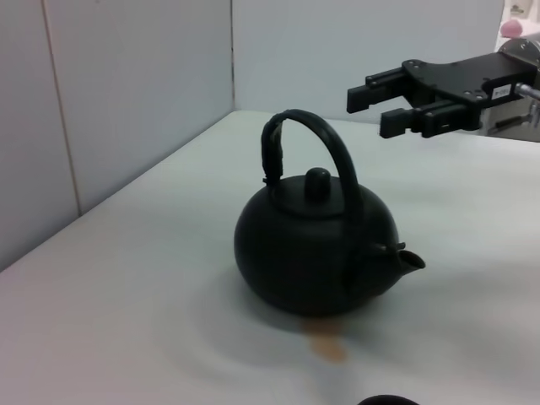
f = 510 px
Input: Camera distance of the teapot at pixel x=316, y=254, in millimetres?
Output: 359 mm
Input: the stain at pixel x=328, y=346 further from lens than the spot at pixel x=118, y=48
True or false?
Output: false
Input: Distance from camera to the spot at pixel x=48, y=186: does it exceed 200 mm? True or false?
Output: true
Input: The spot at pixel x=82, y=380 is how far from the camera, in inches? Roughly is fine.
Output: 14 in
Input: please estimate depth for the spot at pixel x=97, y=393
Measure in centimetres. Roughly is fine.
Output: 35 cm
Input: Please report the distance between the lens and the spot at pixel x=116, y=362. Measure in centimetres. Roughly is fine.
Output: 37 cm
